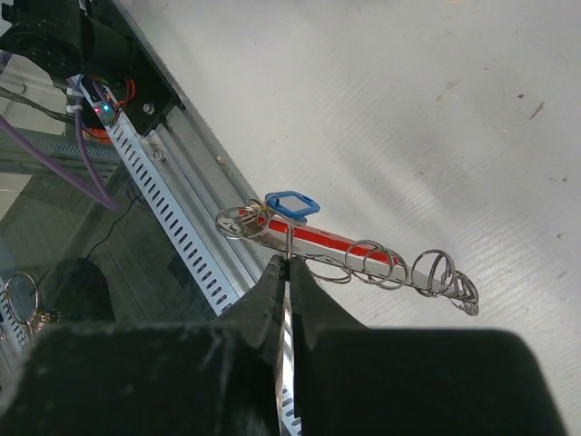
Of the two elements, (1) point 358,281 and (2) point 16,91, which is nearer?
(1) point 358,281

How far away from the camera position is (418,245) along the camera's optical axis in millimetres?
310

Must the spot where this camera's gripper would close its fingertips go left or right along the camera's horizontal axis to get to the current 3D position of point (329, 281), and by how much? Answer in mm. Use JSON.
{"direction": "right", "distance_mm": 38}

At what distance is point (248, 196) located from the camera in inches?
14.97

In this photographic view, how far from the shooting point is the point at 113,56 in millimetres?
402

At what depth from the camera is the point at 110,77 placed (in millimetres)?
418

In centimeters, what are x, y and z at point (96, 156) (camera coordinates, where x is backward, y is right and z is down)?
(-102.5, -57.1, -18.6)

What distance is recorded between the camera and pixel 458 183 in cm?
29.5

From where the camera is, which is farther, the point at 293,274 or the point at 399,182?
the point at 399,182

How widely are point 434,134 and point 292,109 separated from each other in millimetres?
138

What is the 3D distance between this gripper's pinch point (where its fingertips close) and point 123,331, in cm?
11.7

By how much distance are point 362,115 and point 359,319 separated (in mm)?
190

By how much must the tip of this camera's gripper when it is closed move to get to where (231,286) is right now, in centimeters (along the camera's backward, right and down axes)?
(-24.4, -6.5, 5.6)

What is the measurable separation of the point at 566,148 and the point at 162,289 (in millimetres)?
1046

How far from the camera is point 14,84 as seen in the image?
64.4cm

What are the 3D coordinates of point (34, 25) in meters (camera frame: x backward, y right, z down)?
(-0.311, -0.229, -0.173)

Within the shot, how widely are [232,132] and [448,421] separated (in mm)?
380

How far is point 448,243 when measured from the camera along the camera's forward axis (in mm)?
300

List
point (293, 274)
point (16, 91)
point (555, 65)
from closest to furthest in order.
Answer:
point (293, 274), point (555, 65), point (16, 91)

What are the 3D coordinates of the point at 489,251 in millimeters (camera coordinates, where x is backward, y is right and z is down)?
(-287, 162, 25)

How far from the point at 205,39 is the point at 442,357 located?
43.6 centimetres

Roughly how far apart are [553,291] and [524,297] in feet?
0.066

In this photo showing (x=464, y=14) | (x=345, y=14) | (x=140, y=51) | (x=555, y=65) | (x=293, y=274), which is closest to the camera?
(x=293, y=274)

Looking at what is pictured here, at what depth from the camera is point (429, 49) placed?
30.1 cm

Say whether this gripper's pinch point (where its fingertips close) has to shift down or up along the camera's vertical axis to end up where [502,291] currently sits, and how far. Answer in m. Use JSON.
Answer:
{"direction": "down", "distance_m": 0.040}

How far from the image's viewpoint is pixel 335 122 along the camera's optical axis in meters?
0.337

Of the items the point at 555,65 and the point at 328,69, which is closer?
the point at 555,65
